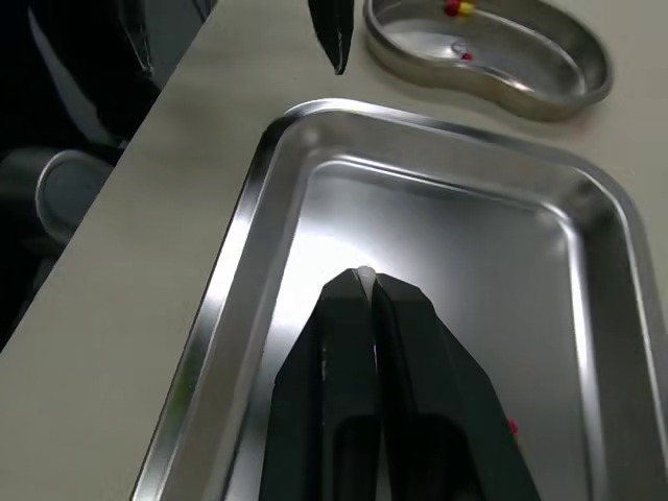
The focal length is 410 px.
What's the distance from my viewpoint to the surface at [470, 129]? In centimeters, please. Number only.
22.5
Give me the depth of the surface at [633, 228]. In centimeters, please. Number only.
21.5
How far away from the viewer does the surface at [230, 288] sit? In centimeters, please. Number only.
17.1
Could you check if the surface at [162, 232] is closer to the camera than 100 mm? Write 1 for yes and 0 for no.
0
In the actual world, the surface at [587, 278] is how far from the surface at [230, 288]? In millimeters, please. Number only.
188
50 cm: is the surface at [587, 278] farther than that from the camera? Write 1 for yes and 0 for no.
0
